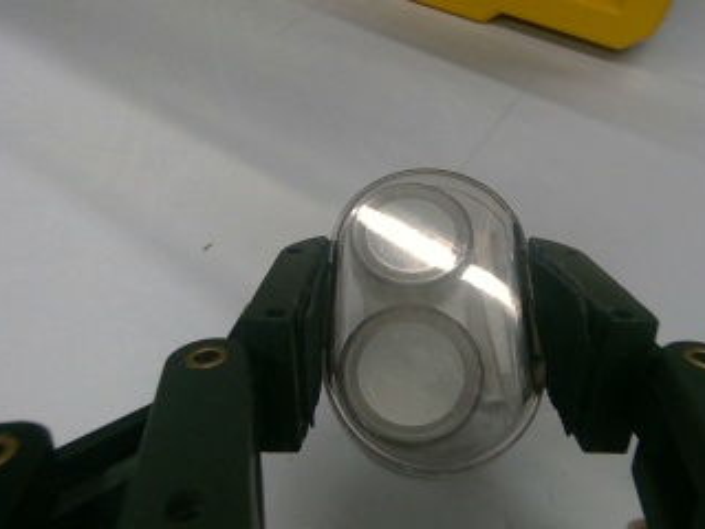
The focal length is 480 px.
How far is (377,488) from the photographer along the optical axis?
0.12 meters

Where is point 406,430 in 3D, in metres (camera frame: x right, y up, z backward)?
(0.008, -0.025, -0.071)

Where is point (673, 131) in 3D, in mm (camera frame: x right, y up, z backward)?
(133, 55, -187)

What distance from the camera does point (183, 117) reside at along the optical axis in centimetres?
20.5

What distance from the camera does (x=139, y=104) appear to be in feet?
0.69

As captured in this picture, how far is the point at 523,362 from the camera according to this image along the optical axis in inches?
2.98

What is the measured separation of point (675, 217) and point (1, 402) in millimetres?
220

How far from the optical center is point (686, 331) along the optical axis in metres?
0.14

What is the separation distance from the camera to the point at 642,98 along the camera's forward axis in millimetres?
200

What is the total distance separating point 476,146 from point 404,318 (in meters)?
0.13

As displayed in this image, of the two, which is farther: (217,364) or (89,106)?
(89,106)

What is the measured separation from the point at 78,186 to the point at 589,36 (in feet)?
0.73

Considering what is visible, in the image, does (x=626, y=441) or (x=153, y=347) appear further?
(x=153, y=347)

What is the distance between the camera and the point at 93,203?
0.18 metres

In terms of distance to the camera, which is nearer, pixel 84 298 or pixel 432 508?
pixel 432 508

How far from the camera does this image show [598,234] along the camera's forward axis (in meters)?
0.16

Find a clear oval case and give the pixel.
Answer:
[430,320]

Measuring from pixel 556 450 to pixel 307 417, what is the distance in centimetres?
8.0
